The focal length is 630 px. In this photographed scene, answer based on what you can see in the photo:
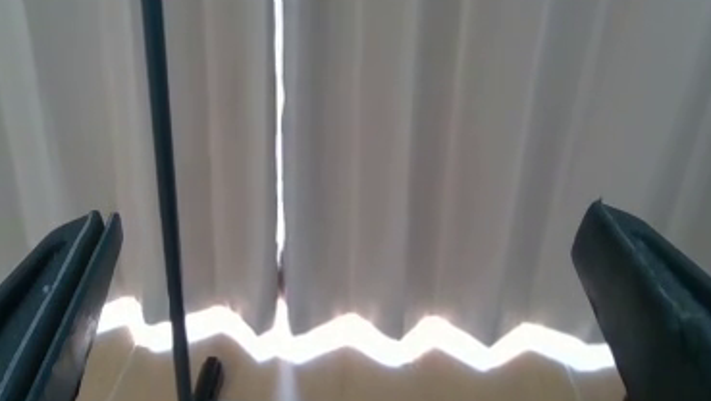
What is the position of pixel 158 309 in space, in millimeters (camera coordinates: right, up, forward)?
(-386, -212, 1209)

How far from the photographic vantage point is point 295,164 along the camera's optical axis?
3.507 ft

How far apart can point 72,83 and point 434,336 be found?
794 mm

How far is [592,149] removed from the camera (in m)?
1.06

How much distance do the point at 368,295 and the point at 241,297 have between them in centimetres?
24.5

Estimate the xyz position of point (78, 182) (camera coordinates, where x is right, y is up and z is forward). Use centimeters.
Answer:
(-50.2, 3.5, 111.6)

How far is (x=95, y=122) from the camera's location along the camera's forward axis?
1072 mm

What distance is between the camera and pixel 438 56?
996 mm

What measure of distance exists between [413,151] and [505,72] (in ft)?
0.59

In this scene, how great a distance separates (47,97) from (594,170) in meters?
0.91

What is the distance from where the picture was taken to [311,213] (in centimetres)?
111.4

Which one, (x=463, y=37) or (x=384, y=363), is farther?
(x=384, y=363)

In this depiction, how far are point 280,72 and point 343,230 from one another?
0.31 m

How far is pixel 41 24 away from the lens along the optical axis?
0.98 meters

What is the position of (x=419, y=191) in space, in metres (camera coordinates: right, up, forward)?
(0.105, 0.014, 1.089)

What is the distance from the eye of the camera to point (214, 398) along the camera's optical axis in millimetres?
1072

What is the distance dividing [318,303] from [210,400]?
27.3 cm

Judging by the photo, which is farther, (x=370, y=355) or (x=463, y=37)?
(x=370, y=355)

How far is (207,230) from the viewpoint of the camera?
45.93 inches

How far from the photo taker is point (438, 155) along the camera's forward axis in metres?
1.07
